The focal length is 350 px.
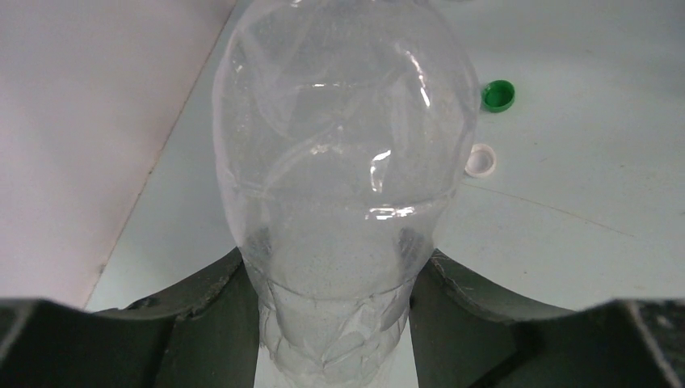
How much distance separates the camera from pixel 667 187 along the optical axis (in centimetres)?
26.7

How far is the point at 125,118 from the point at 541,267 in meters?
0.587

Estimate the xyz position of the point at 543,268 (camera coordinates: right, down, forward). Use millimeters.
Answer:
(166, 62, 289)

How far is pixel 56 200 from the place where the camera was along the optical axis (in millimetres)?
494

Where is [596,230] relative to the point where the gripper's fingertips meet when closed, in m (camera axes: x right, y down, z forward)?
(0.207, 0.012, 0.130)

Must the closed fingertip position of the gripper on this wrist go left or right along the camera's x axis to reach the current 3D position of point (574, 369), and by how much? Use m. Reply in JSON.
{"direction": "right", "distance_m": 0.030}

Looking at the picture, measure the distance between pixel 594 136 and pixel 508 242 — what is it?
118mm

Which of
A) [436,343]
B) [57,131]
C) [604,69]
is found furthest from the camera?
[57,131]

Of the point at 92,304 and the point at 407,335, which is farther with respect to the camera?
the point at 92,304

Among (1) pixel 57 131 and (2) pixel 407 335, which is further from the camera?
(1) pixel 57 131

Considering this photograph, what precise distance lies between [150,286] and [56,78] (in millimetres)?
305

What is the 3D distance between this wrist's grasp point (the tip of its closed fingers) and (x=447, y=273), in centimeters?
6.4

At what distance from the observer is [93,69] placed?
48.1 centimetres

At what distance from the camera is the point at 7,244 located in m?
0.466

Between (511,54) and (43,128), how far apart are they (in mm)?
583

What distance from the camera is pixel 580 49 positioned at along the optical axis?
32.2 cm

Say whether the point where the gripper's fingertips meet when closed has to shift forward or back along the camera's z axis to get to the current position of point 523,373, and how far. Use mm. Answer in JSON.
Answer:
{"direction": "back", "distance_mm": 96}

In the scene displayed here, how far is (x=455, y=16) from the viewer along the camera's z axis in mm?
391

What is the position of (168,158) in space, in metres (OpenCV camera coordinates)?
(-0.286, -0.060, 0.560)

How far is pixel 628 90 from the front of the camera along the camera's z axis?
0.296 meters

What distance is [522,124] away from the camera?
328 millimetres

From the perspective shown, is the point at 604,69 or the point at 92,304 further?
the point at 92,304

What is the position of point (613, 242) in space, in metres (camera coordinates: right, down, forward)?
(0.213, 0.038, 0.273)

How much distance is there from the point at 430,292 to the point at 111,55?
581 millimetres

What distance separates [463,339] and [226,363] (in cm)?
5.4

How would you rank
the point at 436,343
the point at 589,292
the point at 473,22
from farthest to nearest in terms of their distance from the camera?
1. the point at 473,22
2. the point at 589,292
3. the point at 436,343

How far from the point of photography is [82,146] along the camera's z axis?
49.9 centimetres
